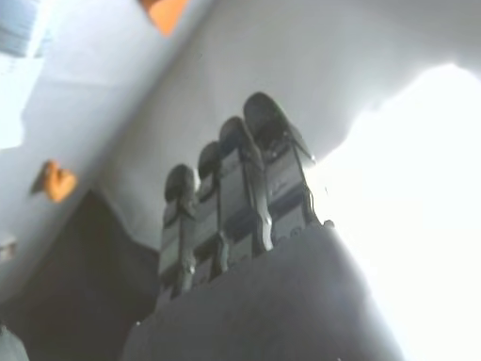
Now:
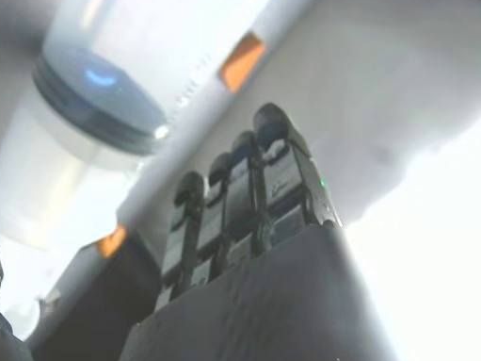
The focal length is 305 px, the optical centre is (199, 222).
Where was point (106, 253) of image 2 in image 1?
[56, 197]
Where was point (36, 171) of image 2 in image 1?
out of view
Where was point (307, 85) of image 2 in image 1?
[249, 37]
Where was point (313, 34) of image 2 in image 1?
out of view
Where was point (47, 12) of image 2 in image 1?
out of view
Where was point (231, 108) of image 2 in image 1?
[178, 60]
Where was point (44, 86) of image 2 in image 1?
out of view
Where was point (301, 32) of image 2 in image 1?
out of view
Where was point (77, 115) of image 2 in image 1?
out of view
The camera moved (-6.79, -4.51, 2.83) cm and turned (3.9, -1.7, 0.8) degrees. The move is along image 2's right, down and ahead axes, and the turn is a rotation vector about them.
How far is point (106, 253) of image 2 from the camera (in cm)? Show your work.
Same point in image 1: (56, 197)
Lens distortion: small
Corrected for the turn = (56, 197) rotated by (-3.9, 1.7, -0.8) degrees = (67, 220)
Shift in x = 67 - 106 = -39 px
Pixels from centre = 67 - 199 = -132 px
Depth = (focal length * move right - pixels from centre * move ahead) / shift = (305 * (-6.79) - (-132) * 2.83) / (-39) = (-2070.95 - (-373.56)) / (-39) = -1697.39 / (-39) = 43.5 cm
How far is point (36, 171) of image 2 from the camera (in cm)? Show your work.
Same point in image 1: out of view, so can't triangulate
Depth by eye ~ 14.4 cm
